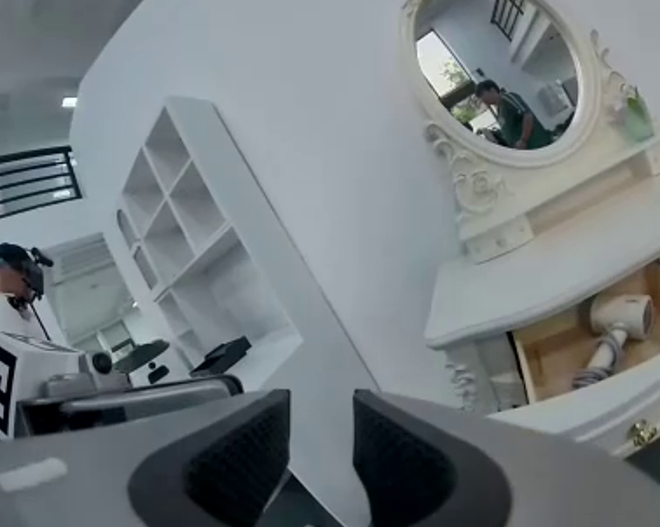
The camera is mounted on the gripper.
Q: What is the distance between the camera and the spot at pixel (474, 199)?
1. 69.8 cm 2. 37.1 cm
A: 1
Q: What's the camera's distance to the spot at pixel (397, 82)?
1. 70.9 cm 2. 37.4 cm 3. 19.7 cm
A: 1
Q: distance the spot at pixel (173, 168) and the spot at pixel (353, 110)
1. 23.0 cm 2. 82.1 cm 3. 53.7 cm 4. 35.1 cm
A: 2
Q: Which is the closer of the two, the spot at pixel (119, 100) or the spot at pixel (278, 257)?
1. the spot at pixel (119, 100) 2. the spot at pixel (278, 257)
A: 2
Q: What's the z-distance of the spot at pixel (173, 168) from the camera?
1. 157.0 cm 2. 236.5 cm 3. 104.3 cm
A: 3
